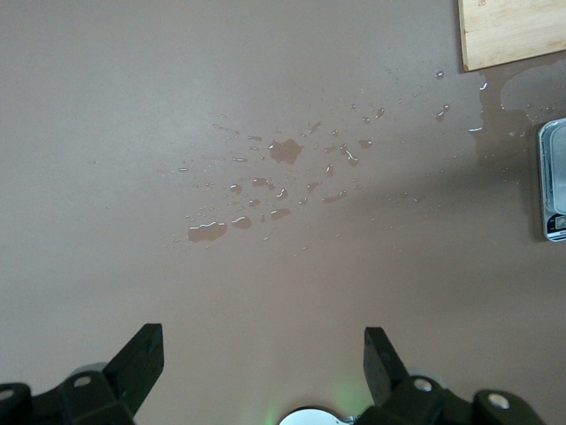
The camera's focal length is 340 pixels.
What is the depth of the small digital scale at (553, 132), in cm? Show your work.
Actual size ≈ 19.8 cm
Opposite edges: (552, 121), (552, 240)
Size in pixels = 240 − 121 = 119 px
Depth = focal length × actual size ÷ size in pixels = 340 × 19.8 ÷ 119 = 56.6 cm
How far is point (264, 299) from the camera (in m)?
0.643
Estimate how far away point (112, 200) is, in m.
0.601
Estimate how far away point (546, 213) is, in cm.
56.6
